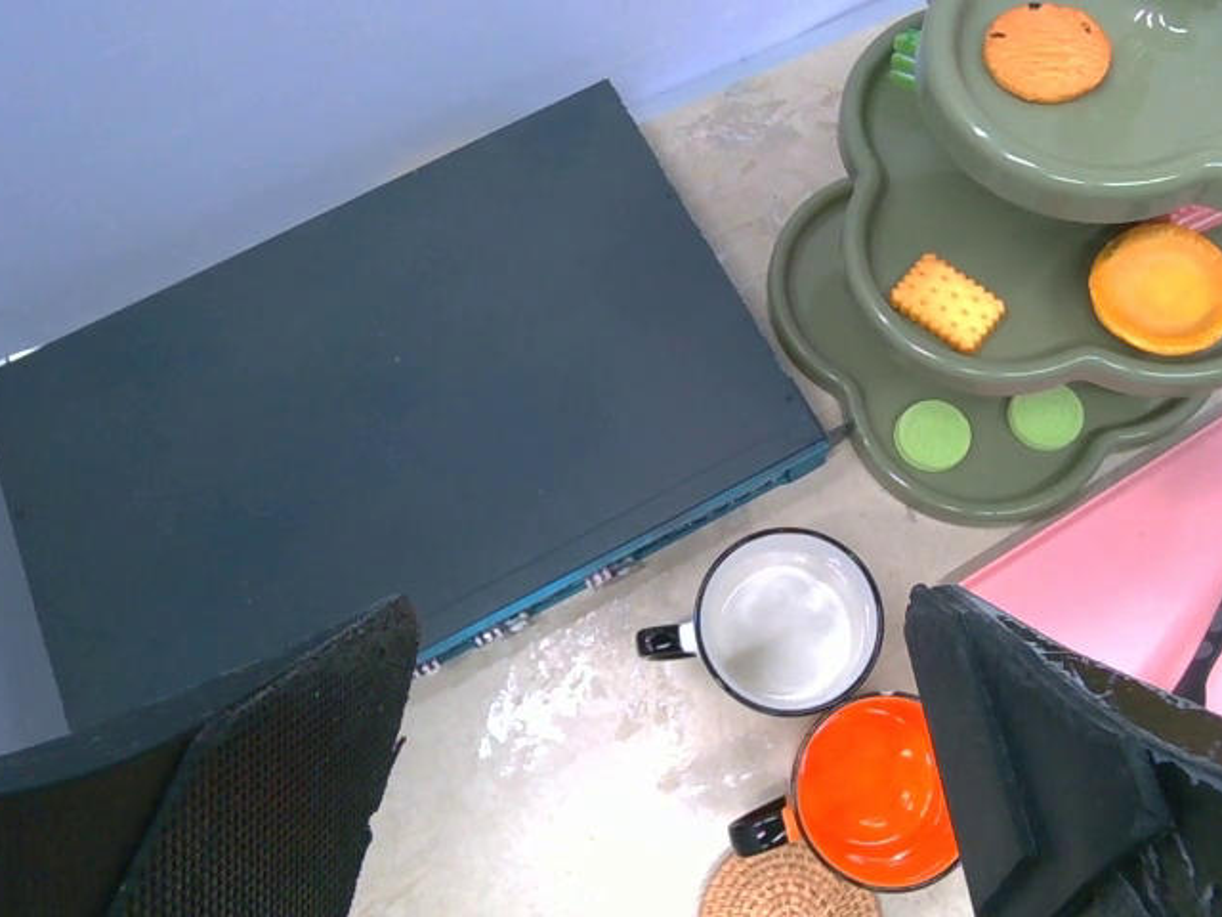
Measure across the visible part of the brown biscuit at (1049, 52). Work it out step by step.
Actual span ≈ 4.3 cm
Endpoints: (984, 52), (1110, 52)
Span in pixels = 1110 − 984 = 126 px
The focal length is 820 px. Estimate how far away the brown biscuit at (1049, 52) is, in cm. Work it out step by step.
Distance from the camera = focal length × actual span ÷ span in pixels = 820 × 4.3 ÷ 126 = 28.0 cm
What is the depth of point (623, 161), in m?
0.520
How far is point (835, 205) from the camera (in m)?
0.543
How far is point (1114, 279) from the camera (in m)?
0.359
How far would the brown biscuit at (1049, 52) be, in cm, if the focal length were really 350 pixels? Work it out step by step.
Distance from the camera = focal length × actual span ÷ span in pixels = 350 × 4.3 ÷ 126 = 11.9 cm
